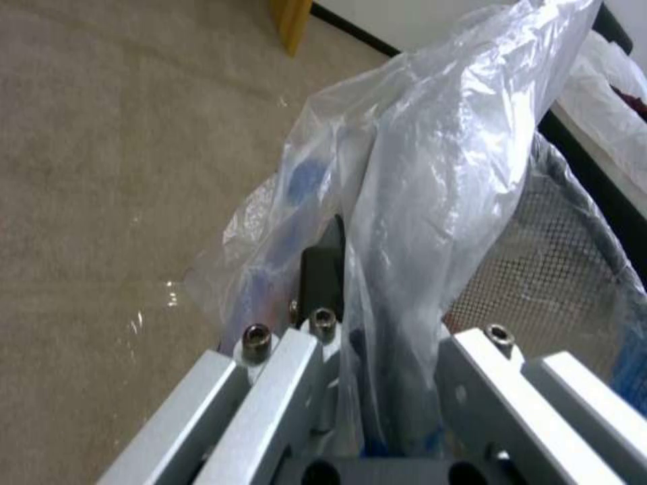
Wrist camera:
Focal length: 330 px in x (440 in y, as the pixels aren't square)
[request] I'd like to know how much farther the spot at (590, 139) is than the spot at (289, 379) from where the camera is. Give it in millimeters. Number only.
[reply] 1656
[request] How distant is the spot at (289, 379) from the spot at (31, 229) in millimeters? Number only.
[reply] 642
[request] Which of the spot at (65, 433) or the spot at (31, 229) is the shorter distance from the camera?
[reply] spot at (65, 433)
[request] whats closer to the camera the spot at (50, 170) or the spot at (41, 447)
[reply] spot at (41, 447)
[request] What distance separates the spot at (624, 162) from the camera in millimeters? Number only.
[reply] 1618
